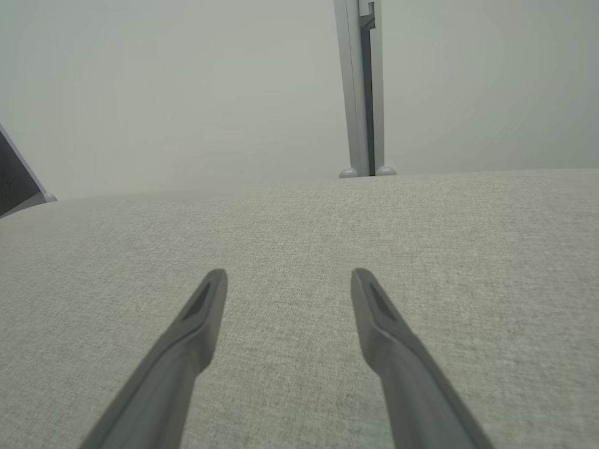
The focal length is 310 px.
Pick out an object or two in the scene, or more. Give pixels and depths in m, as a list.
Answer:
- metal post (357, 87): 0.562 m

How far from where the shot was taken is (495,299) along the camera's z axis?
142 mm

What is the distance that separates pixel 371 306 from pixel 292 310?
3.04 inches

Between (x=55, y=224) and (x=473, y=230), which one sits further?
(x=55, y=224)

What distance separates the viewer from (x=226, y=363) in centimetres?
13.4

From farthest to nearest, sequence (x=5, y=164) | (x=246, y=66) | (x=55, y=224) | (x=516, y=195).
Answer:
(x=5, y=164) → (x=246, y=66) → (x=55, y=224) → (x=516, y=195)

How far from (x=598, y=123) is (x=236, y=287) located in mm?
613

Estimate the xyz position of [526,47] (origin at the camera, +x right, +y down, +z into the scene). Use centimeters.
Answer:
(32.5, -25.3, 46.4)

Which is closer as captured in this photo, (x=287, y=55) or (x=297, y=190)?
(x=297, y=190)

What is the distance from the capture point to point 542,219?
194 millimetres

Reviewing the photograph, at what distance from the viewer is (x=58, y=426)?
119mm

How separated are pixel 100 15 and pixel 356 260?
2.387 feet

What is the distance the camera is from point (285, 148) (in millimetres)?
654

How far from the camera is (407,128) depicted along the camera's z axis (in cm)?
57.3

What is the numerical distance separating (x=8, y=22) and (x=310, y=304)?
948mm

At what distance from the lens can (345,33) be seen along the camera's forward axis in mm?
518

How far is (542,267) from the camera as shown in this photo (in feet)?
0.510

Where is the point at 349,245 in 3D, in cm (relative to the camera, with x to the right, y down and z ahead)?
(3.2, 1.4, 20.0)
